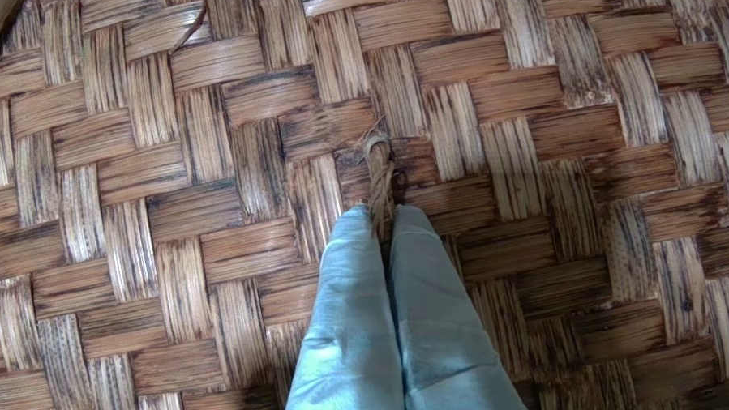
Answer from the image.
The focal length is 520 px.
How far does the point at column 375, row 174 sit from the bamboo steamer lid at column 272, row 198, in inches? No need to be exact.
1 inch.
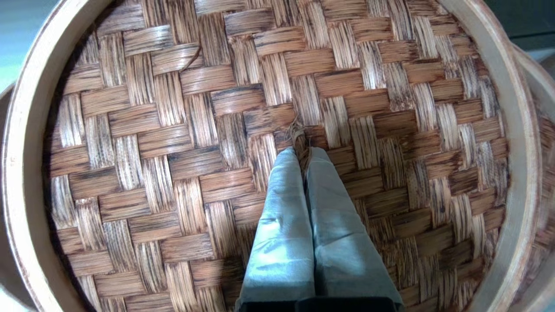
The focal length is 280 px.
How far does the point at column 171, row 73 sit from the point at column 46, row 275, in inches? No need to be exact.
5 inches.
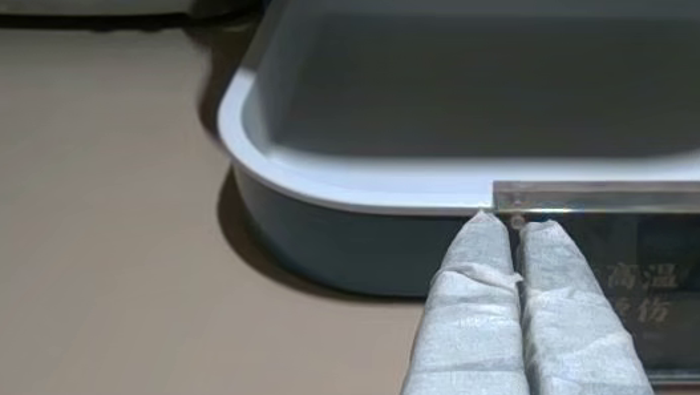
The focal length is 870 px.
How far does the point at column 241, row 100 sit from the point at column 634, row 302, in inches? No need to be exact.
8 inches.
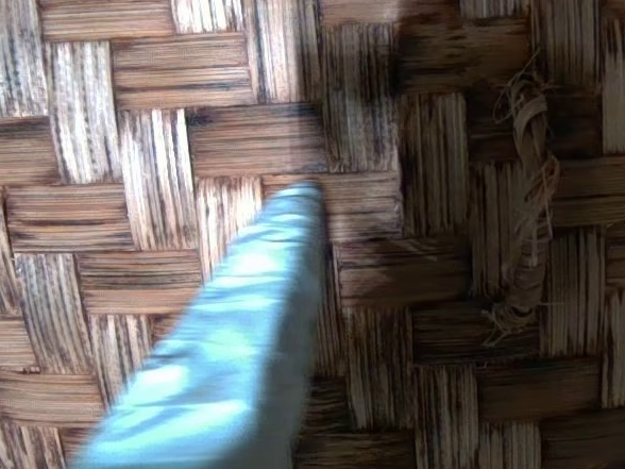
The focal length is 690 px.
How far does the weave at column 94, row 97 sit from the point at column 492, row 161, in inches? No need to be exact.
3 inches.
